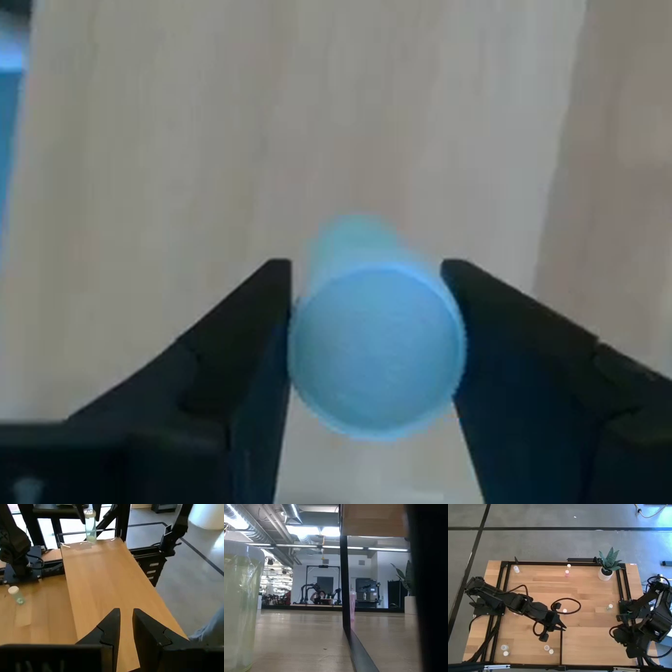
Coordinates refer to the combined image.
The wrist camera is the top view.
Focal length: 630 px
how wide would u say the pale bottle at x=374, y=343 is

0.9 inches

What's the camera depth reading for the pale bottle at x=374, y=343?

3.2 inches

